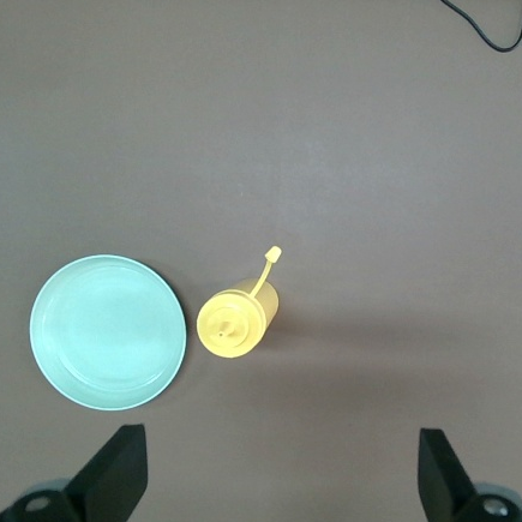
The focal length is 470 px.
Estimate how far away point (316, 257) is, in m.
0.594
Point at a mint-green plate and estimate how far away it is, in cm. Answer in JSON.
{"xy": [107, 325], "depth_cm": 59.7}
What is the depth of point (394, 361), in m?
0.602
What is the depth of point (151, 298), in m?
0.592
